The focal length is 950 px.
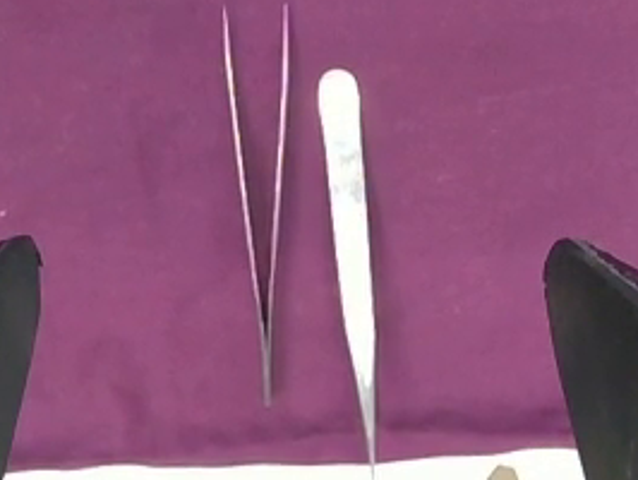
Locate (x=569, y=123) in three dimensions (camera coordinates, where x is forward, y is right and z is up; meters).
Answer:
(0.258, 0.069, 0.032)

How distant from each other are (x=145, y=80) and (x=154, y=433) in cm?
12.5

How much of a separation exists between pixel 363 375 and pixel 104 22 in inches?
5.25

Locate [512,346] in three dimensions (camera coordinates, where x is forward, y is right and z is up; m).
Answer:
(0.299, 0.060, -0.033)

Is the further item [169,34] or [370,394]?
[370,394]

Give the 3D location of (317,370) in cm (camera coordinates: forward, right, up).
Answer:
(30.3, -0.1, -4.1)

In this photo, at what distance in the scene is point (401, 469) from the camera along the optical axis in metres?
0.333

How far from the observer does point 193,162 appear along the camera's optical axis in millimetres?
264

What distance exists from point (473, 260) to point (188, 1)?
113 mm

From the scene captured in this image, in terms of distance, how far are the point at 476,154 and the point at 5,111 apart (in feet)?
0.428

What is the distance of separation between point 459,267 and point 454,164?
0.035m

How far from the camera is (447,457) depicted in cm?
32.9

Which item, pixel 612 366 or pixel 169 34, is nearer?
pixel 612 366

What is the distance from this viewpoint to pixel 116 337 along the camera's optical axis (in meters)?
0.296

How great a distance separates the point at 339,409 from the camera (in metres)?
0.311

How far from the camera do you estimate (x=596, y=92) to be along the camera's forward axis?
253 mm

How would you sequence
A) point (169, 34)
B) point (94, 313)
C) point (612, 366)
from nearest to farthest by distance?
1. point (612, 366)
2. point (169, 34)
3. point (94, 313)

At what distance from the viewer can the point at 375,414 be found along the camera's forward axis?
0.311m

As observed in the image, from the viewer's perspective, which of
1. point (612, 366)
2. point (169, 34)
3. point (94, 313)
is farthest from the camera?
point (94, 313)

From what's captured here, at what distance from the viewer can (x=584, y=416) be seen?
13.5cm

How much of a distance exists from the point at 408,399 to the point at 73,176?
0.418 ft

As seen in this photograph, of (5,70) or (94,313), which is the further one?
(94,313)

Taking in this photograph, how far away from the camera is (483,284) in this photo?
0.940 feet
